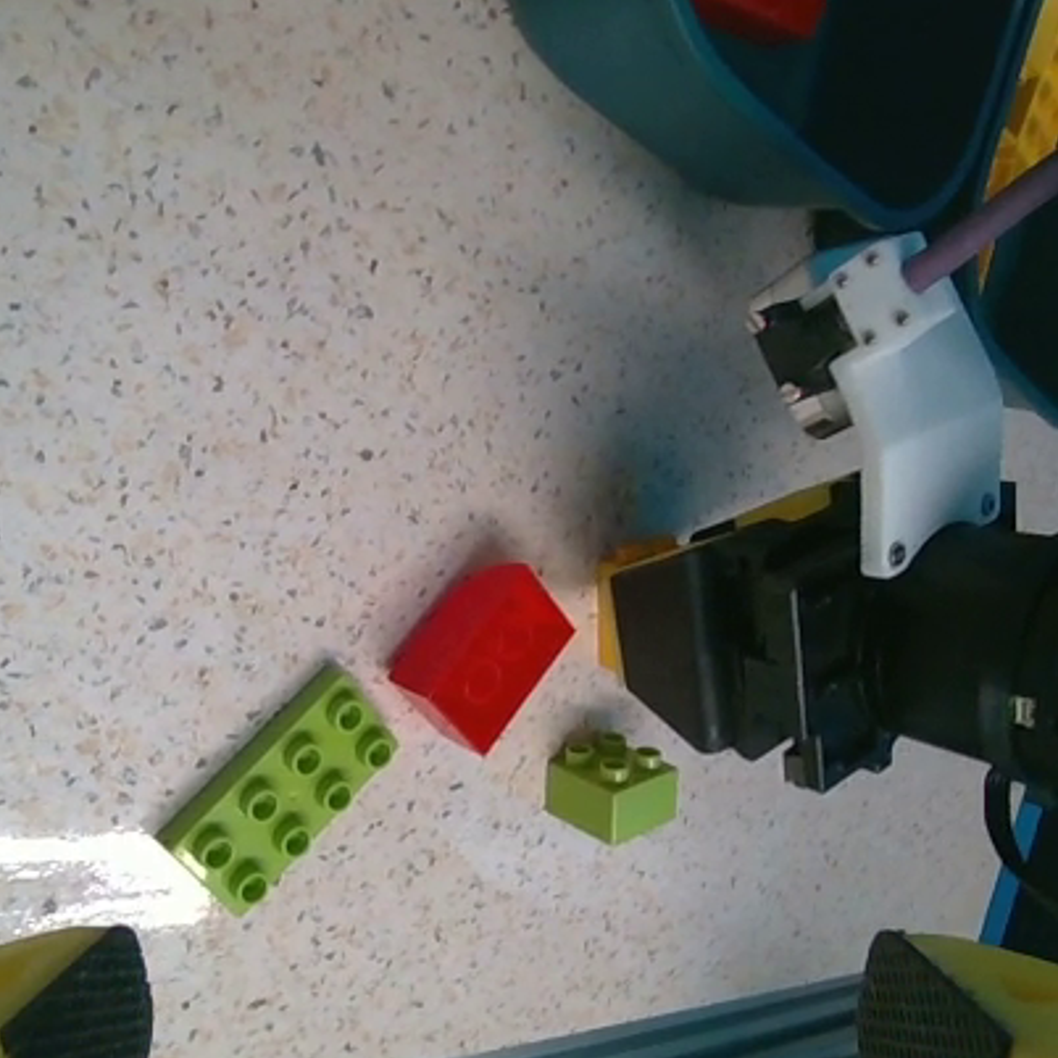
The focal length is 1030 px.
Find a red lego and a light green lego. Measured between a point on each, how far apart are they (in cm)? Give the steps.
Red lego: pixel (493, 635), depth ≈ 28.7 cm
Light green lego: pixel (259, 817), depth ≈ 26.2 cm
Offset in the image plane ≈ 7.6 cm
Depth offset = 28.7 − 26.2 = 2.5 cm
Total distance = √(offset in the image plane² + depth offset²) = √(7.6² + 2.5²) = 8.0 cm
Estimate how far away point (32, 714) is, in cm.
23.1
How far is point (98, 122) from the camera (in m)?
0.213
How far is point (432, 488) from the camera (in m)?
0.290
